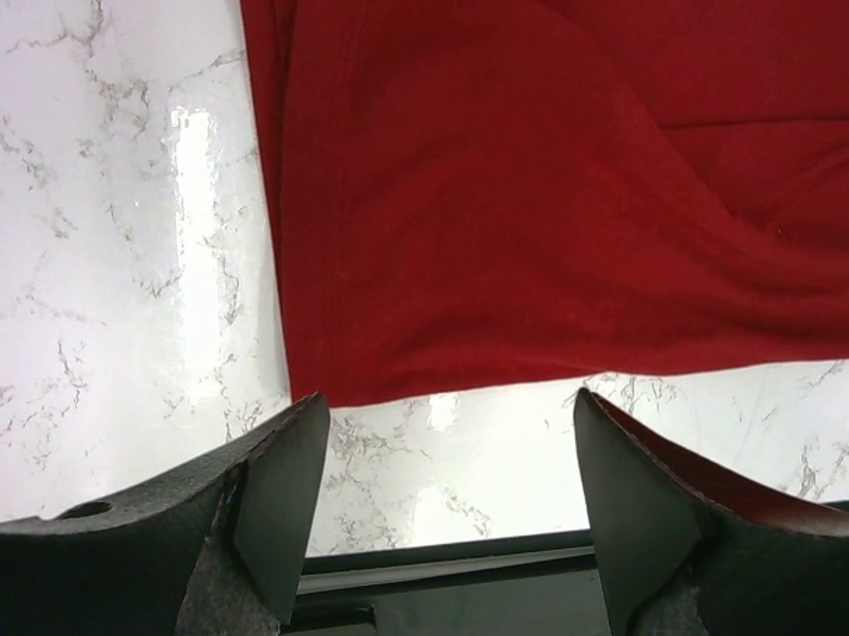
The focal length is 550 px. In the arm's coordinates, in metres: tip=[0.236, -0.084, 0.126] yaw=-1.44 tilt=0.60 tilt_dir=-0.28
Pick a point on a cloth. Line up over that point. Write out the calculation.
Cloth: pixel (522, 188)
Spot straight below the gripper: (386, 299)
Gap right in the picture ≈ 0.066 m
Gap up in the picture ≈ 0.048 m
Picture right, in the arm's axes = (cos(yaw), sin(yaw)) = (cos(-1.44), sin(-1.44)) = (0.130, -0.991)
Picture up, in the arm's axes = (-sin(yaw), cos(yaw)) = (0.991, 0.130)
Move = gap right × picture right + gap up × picture up = 0.066 × (0.130, -0.991) + 0.048 × (0.991, 0.130) = (0.056, -0.059) m
New position = tip + move = (0.236, -0.084) + (0.056, -0.059) = (0.292, -0.143) m
Distance to move = √(0.056² + (-0.059)²) = 0.081 m
Already lined up (within 0.02 m)? 0.081 ≥ 0.02, so no
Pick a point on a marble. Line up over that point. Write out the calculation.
Marble: pixel (141, 335)
Spot straight below the gripper: (386, 299)
Gap right in the picture ≈ -0.105 m
Gap up in the picture ≈ -0.008 m
Picture right, in the arm's axes = (cos(yaw), sin(yaw)) = (cos(-1.44), sin(-1.44)) = (0.130, -0.991)
Picture up, in the arm's axes = (-sin(yaw), cos(yaw)) = (0.991, 0.130)
Move = gap right × picture right + gap up × picture up = -0.105 × (0.130, -0.991) + (-0.008) × (0.991, 0.130) = (-0.022, 0.103) m
New position = tip + move = (0.236, -0.084) + (-0.022, 0.103) = (0.214, 0.019) m
Distance to move = √((-0.022)² + 0.103²) = 0.105 m
Already lined up (within 0.02 m)? 0.105 ≥ 0.02, so no
